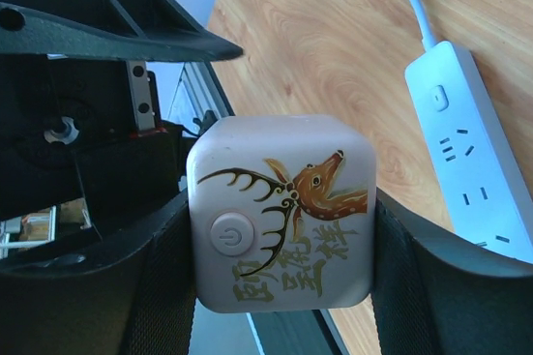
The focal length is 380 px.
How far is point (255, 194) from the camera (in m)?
0.107
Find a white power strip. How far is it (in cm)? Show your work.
Pixel: (489, 204)
Endpoints: (438, 180), (510, 150)
Apparent size = √((510 − 438)² + (180 − 150)²) = 78 px
Actual size ≈ 4.8 cm
Distance from the camera = focal length × actual size ÷ apparent size = 380 × 4.8 ÷ 78 = 23.4 cm
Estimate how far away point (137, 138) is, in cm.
19.8
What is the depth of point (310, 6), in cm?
45.0
